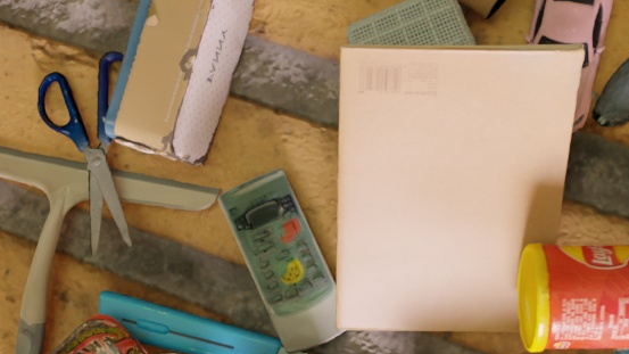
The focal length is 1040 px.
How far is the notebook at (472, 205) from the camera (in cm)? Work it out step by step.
Opposite edges: (459, 47), (459, 332)
Actual size ≈ 18.9 cm
Apparent size = 332 - 47 = 285 px
Distance = focal length · actual size / apparent size = 1040 · 18.9 / 285 = 69.0 cm
